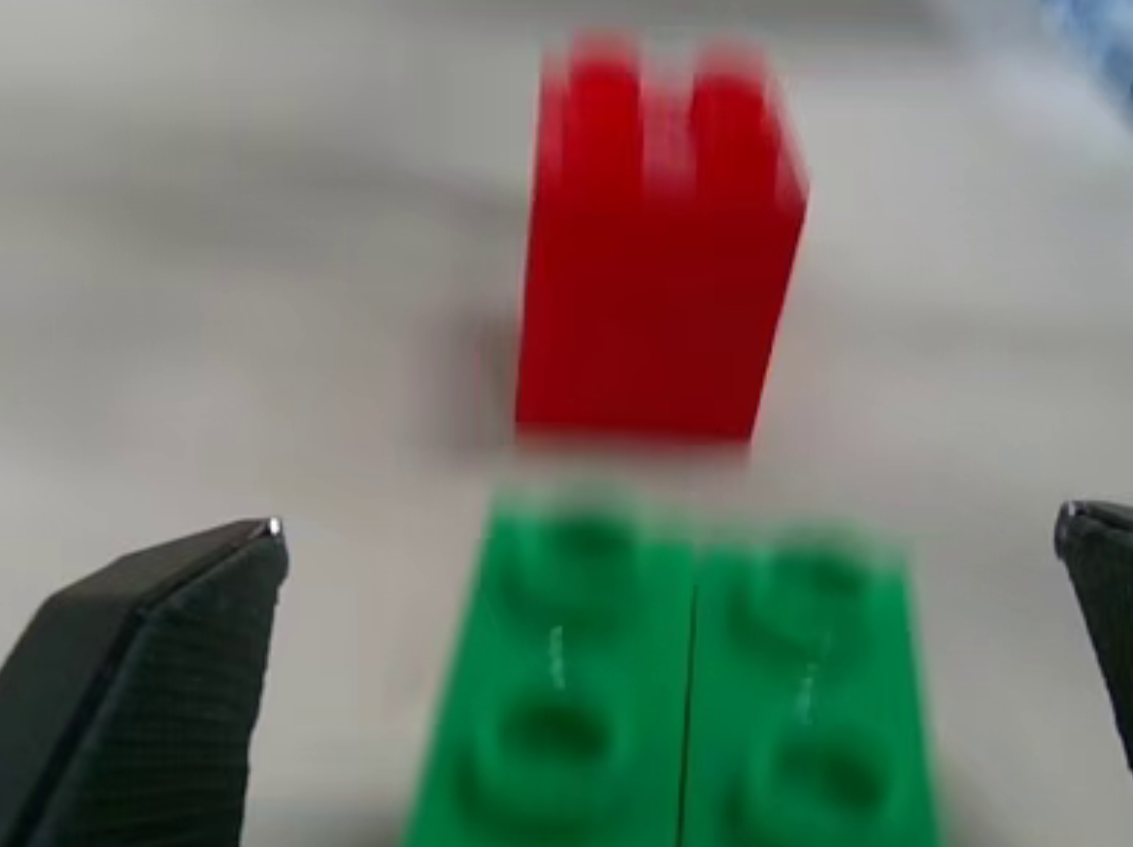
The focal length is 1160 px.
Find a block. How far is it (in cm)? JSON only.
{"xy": [668, 213], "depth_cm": 13.4}
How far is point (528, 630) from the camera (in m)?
0.09
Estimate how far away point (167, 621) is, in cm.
7.7
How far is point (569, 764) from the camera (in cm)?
7.8
